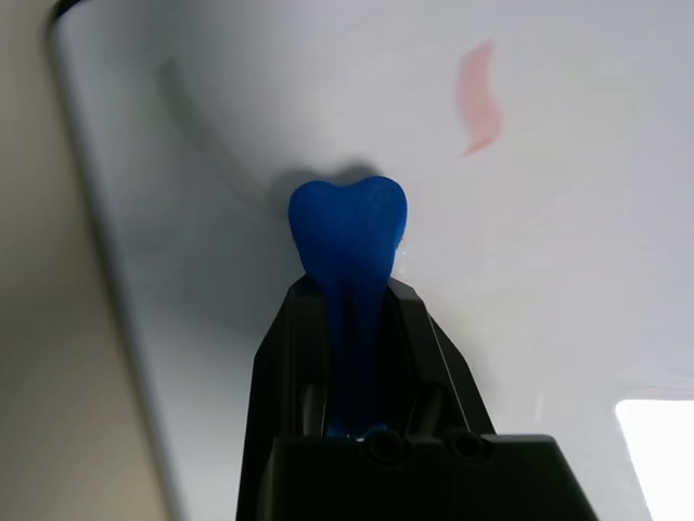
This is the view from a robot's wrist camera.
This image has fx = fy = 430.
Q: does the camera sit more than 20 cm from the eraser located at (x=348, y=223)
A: No.
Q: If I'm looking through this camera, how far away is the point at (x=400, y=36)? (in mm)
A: ~129 mm.
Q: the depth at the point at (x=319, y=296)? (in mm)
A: ~110 mm.
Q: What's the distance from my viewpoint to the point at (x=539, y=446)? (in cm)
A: ~6.5 cm.
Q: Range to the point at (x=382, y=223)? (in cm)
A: ~12.9 cm.
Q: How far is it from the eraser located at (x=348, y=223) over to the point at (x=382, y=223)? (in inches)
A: ~0.4 in.
